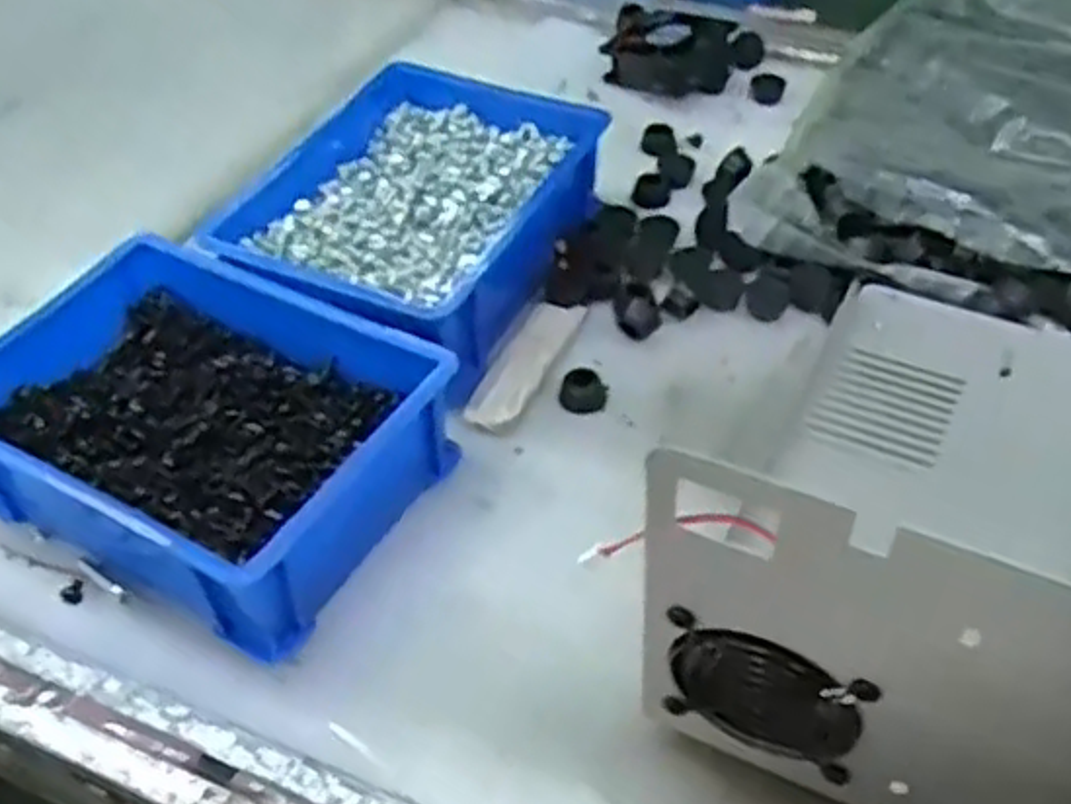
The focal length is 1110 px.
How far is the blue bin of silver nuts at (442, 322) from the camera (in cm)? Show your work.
Opposite edges: (196, 242), (608, 117)
Actual size ≈ 24.0 cm
Size in the image = √((608 − 196)² + (242 − 117)²) = 431 px
Depth = focal length × actual size ÷ size in the image = 1110 × 24.0 ÷ 431 = 61.8 cm
